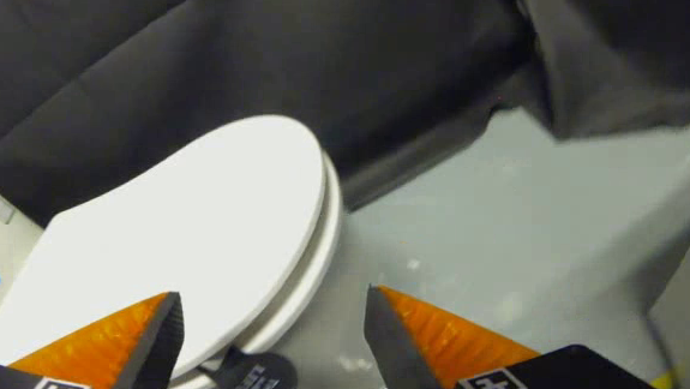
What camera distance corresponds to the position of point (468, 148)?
0.898 meters

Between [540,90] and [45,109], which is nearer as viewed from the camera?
[45,109]

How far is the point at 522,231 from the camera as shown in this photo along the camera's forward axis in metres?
0.688

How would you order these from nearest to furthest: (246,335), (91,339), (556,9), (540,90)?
(91,339) < (246,335) < (556,9) < (540,90)

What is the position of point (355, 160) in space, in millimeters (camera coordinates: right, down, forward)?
(25, -85, 864)

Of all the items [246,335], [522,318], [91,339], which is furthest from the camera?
[522,318]

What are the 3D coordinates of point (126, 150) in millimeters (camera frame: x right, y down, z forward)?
(-426, -89, 684)

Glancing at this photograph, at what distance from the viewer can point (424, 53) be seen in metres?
0.761

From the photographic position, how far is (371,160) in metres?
0.877

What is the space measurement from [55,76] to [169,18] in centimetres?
25.6

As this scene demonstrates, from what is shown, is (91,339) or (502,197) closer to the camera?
(91,339)

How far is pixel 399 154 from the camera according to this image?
883 mm

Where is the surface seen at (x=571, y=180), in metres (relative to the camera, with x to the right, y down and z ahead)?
(0.461, -0.011, 0.704)

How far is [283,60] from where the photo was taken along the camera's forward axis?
680 millimetres

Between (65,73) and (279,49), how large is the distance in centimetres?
41.2

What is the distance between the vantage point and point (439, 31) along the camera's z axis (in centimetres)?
74.2

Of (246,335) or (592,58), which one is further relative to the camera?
(592,58)

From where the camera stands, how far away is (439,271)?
0.709m

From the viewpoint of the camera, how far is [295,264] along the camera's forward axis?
0.857 feet

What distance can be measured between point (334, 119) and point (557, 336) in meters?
0.635

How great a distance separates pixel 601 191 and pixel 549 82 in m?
0.313

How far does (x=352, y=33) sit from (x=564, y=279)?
0.643 meters

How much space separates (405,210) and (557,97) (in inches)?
18.00
